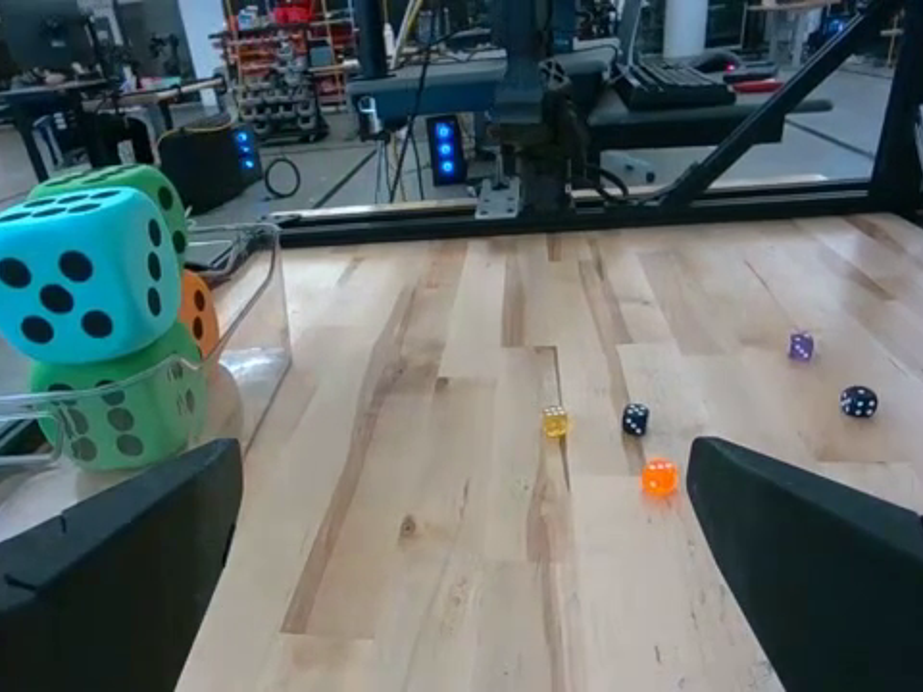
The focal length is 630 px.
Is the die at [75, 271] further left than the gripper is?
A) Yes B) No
A
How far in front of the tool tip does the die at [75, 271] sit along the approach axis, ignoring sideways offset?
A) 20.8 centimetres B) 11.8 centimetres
A
